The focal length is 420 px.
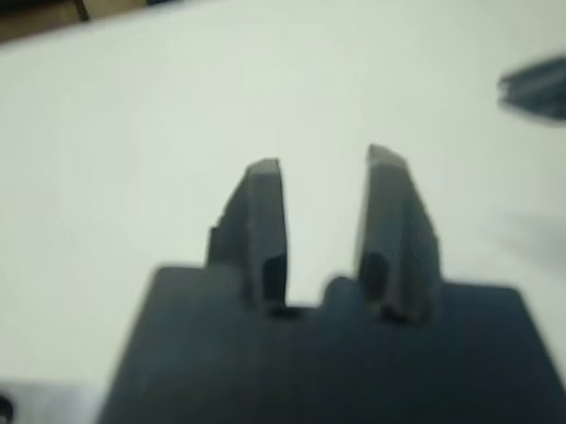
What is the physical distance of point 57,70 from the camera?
0.463m

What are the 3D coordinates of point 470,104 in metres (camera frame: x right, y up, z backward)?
(0.172, 0.098, -0.374)

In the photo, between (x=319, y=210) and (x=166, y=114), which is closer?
(x=319, y=210)

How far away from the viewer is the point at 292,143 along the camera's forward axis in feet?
1.109

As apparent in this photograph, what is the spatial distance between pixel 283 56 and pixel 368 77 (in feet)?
0.353

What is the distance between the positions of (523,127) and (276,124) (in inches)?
8.22

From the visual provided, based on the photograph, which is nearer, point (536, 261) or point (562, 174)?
point (536, 261)

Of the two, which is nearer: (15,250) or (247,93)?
(15,250)

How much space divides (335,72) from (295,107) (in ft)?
0.295

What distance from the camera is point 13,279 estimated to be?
245 millimetres

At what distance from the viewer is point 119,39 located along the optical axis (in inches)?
21.02

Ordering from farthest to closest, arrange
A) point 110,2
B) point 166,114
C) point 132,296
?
point 110,2, point 166,114, point 132,296

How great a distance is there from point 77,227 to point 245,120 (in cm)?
16.1

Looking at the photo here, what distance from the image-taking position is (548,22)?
0.547 meters

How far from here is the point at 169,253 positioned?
0.252 m

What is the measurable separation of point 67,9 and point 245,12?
1713 millimetres

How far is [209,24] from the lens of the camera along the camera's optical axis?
1.863 ft

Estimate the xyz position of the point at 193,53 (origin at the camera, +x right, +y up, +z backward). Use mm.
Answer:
(-103, 184, -492)

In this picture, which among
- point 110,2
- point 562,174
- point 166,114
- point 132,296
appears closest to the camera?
point 132,296

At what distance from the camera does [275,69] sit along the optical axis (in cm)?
45.0

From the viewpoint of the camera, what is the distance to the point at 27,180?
1.030ft

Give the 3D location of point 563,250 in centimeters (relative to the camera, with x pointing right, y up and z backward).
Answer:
(16.5, -2.3, -23.9)

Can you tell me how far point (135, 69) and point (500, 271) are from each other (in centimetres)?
40.9
